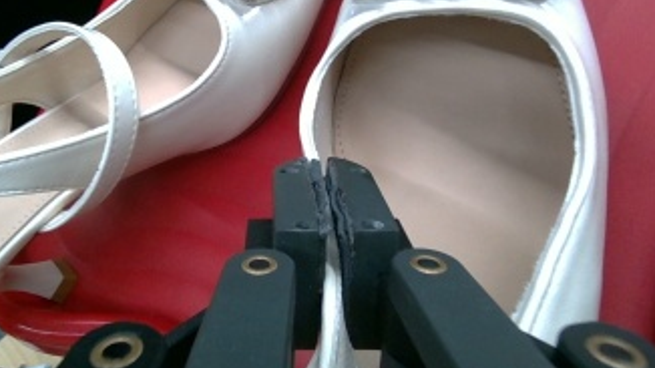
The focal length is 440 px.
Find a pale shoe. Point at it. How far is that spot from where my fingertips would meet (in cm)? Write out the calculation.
Where the fingertips would meet: pixel (316, 198), depth ≈ 11.2 cm
Pale shoe: pixel (453, 97), depth ≈ 13.9 cm
Forward = object depth - fingertip depth = 13.9 - 11.2 = 2.7 cm
Right of the fingertips ≈ 4.6 cm
Down from the fingertips ≈ -3.0 cm
Total distance = √(forward² + right² + down²) = √(2.7² + 4.6² + (-3.0)²) = 6.1 cm
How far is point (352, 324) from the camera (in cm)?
8.2
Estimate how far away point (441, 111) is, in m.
0.143
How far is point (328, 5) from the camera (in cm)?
17.0
